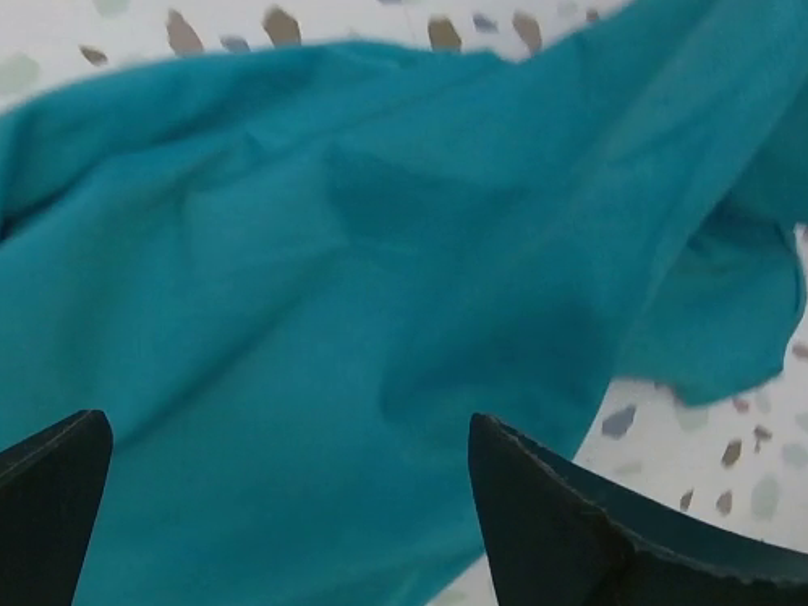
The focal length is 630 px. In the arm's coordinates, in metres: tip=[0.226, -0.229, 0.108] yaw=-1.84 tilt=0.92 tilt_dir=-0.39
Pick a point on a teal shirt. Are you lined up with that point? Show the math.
Teal shirt: at (298, 260)
Spot straight below the gripper: (257, 404)
Error right in the image ≈ 0.013 m
Error up in the image ≈ 0.053 m
Image right, in the arm's axes = (cos(yaw), sin(yaw)) = (cos(-1.84), sin(-1.84)) = (-0.266, -0.964)
Image up, in the arm's axes = (-sin(yaw), cos(yaw)) = (0.964, -0.266)
Move = error right * image right + error up * image up = 0.013 * (-0.266, -0.964) + 0.053 * (0.964, -0.266) = (0.048, -0.027) m
Target = tip + move = (0.226, -0.229) + (0.048, -0.027) = (0.274, -0.256) m
Length of the move = sqrt(0.048^2 + (-0.027)^2) = 0.055 m
Lined up (within 0.02 m)? 0.055 >= 0.02, so no
